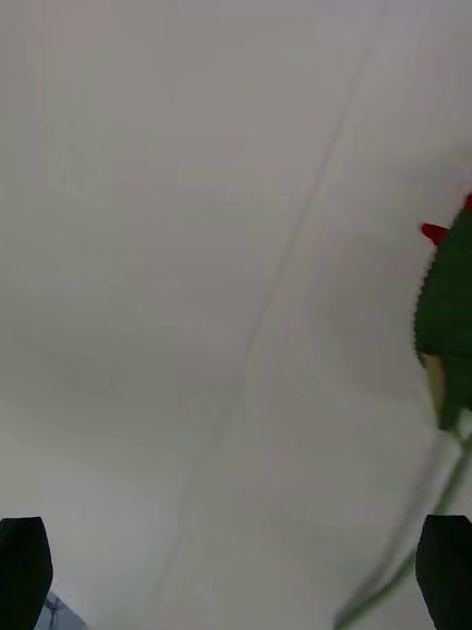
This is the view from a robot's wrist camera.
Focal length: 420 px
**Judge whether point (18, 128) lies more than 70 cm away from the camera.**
No.

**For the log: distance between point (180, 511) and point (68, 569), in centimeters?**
Roughly 16.8 cm.

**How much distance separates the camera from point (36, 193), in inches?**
It's roughly 12.7 in from the lens.

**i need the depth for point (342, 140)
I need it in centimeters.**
Somewhere near 22.2 cm.

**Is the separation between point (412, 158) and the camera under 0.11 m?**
No.

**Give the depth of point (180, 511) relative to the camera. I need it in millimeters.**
I'd estimate 313 mm.

